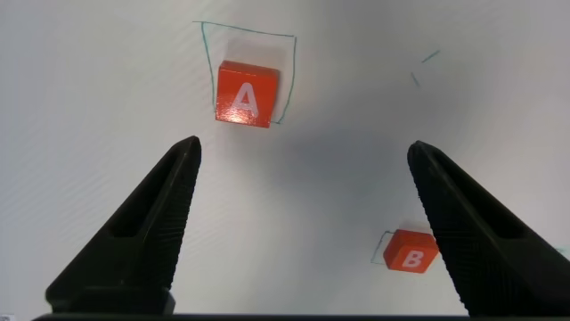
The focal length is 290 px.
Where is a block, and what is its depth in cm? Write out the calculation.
Location: (248, 81)
Endpoints: (217, 89), (275, 98)
Span in pixels = √((275 - 217)² + (98 - 89)²) = 59 px
Real span ≈ 3.0 cm
Depth = focal length · real span / span in pixels = 290 · 3.0 / 59 = 14.7 cm
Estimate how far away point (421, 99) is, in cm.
16.6
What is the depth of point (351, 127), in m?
0.17
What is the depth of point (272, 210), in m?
0.21
